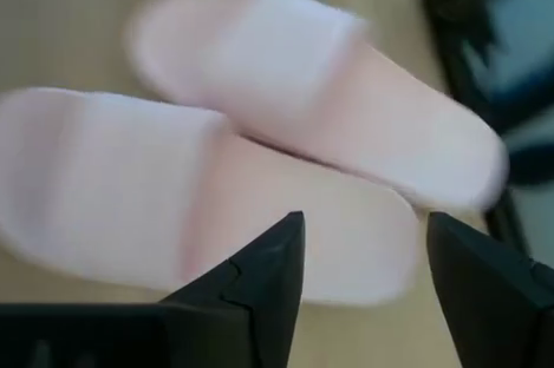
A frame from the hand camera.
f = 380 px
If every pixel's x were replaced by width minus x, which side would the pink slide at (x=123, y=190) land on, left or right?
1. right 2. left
1.
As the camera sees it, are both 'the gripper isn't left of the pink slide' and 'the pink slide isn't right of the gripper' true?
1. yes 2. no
1.
